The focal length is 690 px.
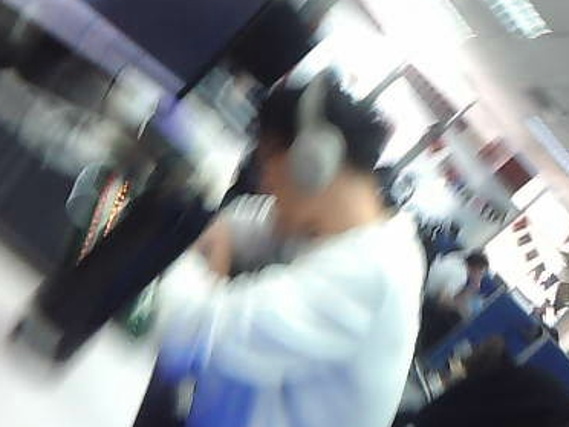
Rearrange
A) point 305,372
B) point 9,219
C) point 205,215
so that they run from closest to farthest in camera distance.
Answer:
1. point 205,215
2. point 9,219
3. point 305,372

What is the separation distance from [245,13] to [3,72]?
0.599m

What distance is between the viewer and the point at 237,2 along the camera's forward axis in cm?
154.3

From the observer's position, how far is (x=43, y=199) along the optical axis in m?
0.952

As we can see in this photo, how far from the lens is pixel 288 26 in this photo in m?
2.835

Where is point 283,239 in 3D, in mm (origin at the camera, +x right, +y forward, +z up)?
(-1, 1272, -48)

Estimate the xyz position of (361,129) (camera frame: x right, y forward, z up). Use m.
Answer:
(0.128, 1.144, 0.140)

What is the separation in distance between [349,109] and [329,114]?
0.117ft

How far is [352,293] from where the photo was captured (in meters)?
0.987

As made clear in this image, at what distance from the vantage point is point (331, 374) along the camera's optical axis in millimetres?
1042

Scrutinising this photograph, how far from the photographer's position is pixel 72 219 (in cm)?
98.5

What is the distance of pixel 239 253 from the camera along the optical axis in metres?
1.377

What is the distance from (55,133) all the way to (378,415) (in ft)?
2.259

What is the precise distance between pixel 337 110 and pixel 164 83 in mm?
590

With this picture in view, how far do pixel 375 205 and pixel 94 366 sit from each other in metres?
0.554

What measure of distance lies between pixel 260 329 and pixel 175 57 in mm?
802

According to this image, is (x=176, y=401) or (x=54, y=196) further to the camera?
(x=176, y=401)

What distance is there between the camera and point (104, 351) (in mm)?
840

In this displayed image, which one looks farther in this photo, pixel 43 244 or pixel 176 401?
pixel 176 401

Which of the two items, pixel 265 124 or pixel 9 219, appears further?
pixel 265 124

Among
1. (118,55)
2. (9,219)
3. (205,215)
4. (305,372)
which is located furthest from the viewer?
(118,55)

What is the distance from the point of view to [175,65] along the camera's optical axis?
1.554 metres

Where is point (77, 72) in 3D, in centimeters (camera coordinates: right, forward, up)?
(-44.4, 154.2, 30.4)
